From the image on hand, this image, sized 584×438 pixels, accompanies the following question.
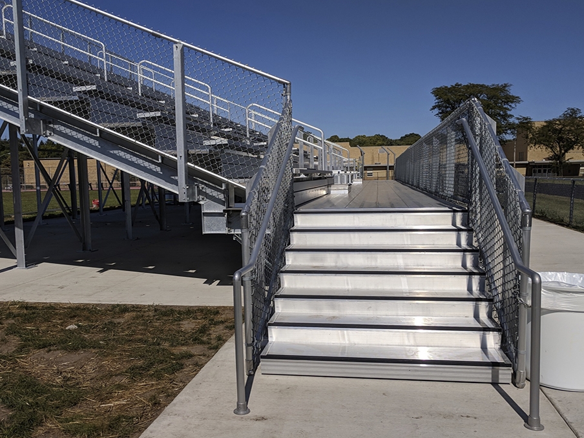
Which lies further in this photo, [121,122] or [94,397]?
[121,122]

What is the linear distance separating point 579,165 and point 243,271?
75.5 m

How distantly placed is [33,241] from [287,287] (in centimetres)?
1022

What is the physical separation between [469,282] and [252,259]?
7.18 feet

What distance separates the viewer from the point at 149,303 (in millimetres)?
6842

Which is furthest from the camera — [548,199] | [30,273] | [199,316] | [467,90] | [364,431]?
[467,90]

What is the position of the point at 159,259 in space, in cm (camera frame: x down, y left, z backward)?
(80, 265, -1036)

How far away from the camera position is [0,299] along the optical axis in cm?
709

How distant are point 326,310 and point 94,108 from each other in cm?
431

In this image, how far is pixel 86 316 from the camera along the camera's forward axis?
621 centimetres

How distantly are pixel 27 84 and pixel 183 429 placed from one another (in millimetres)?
5392

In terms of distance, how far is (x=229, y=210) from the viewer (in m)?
6.75

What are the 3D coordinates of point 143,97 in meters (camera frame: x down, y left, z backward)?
(-2.22, 2.72, -9.46)

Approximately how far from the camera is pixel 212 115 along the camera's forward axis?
355 inches

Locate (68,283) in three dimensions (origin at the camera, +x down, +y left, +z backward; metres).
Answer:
(1.02, 3.55, -8.17)

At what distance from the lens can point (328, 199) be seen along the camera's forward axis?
8622mm

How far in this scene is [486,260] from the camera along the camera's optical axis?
4.99 metres

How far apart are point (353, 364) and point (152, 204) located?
1274 cm

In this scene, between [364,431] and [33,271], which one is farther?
[33,271]

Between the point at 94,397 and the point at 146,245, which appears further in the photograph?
the point at 146,245

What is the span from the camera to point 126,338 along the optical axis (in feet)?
17.4

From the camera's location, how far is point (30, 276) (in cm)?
869

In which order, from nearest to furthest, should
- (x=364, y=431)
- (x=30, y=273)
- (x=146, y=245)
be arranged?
(x=364, y=431), (x=30, y=273), (x=146, y=245)
